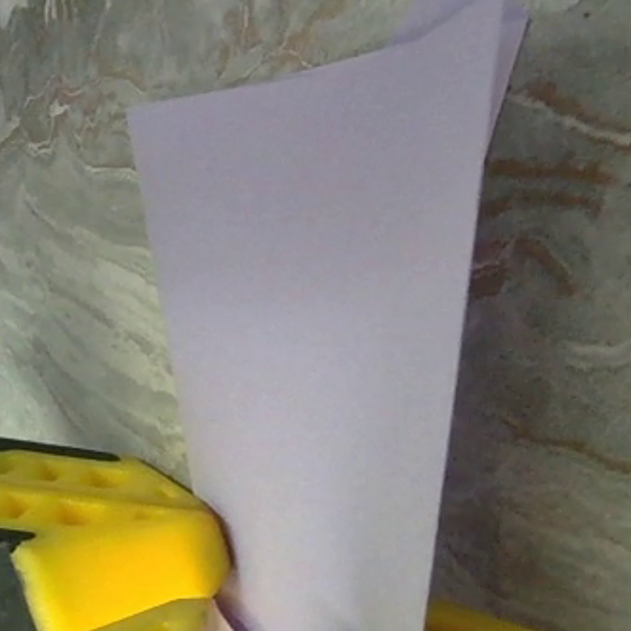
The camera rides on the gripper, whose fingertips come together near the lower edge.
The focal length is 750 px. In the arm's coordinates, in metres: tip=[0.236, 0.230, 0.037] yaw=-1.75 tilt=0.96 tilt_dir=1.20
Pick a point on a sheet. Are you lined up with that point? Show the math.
Sheet: at (323, 365)
Spot straight below the gripper: (357, 600)
Error right in the image ≈ -0.013 m
Error up in the image ≈ 0.029 m
Image right, in the arm's axes = (cos(yaw), sin(yaw)) = (cos(-1.75), sin(-1.75)) = (-0.178, -0.984)
Image up, in the arm's axes = (-sin(yaw), cos(yaw)) = (0.984, -0.178)
Move = error right × image right + error up × image up = -0.013 × (-0.178, -0.984) + 0.029 × (0.984, -0.178) = (0.031, 0.008) m
Target = tip + move = (0.236, 0.230) + (0.031, 0.008) = (0.267, 0.238) m
Distance to move = √(0.031² + 0.008²) = 0.032 m
Lined up (within 0.02 m)? 0.032 ≥ 0.02, so no
